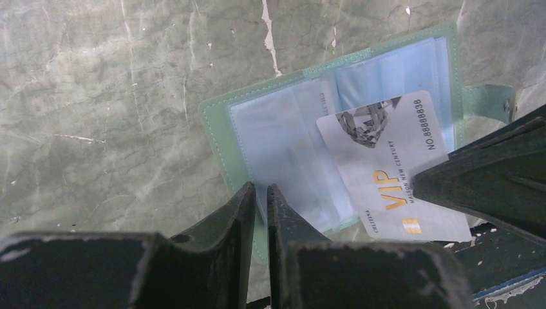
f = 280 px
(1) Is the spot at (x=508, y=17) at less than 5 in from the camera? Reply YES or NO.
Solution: NO
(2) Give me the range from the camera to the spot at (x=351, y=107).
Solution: 6.3 in
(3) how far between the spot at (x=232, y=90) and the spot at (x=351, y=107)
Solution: 2.7 in
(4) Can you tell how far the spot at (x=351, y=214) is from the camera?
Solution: 7.1 in
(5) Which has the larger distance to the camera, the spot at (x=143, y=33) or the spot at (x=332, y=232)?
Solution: The spot at (x=332, y=232)
